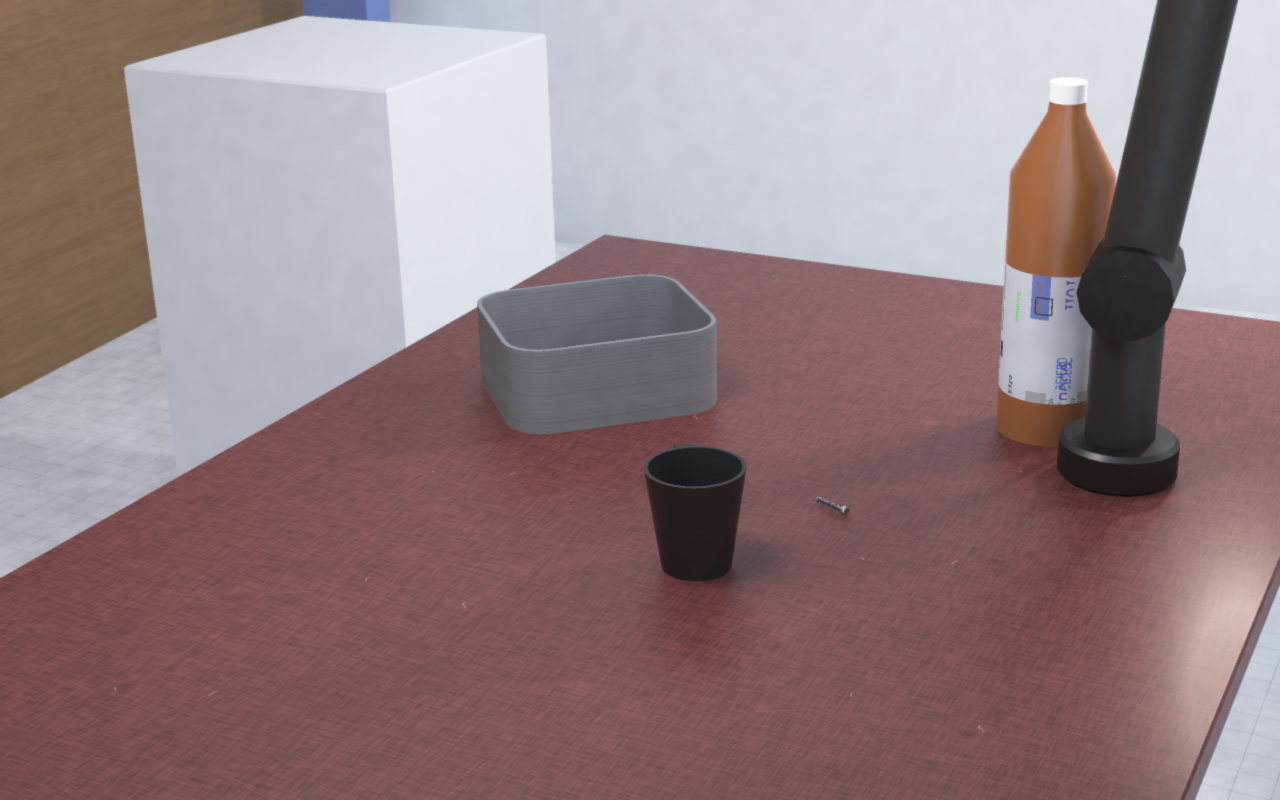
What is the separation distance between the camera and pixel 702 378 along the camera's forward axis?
65.20 inches

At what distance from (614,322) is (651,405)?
0.18 m

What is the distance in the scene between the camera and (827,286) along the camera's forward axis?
78.46 inches

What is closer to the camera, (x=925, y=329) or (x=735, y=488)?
(x=735, y=488)

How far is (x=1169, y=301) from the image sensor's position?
4.623 feet

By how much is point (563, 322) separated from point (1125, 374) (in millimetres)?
572

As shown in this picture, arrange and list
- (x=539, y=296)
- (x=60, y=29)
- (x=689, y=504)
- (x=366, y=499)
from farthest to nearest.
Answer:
(x=60, y=29) > (x=539, y=296) > (x=366, y=499) > (x=689, y=504)

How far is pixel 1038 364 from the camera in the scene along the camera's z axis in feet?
5.09

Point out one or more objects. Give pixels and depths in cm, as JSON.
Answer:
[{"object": "bottle", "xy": [1050, 269], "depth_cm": 151.6}]

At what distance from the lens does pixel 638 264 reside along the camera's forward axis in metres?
2.08

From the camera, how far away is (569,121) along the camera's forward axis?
15.591 feet

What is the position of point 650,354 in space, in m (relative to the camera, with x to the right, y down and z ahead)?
(0.009, -0.041, 1.629)

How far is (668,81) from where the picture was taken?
15.103 feet

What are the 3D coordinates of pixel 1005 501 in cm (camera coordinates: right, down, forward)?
(29.8, 8.3, 147.6)

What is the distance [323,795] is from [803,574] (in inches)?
16.61

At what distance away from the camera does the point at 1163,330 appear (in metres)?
1.46

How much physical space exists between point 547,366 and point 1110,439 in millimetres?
487
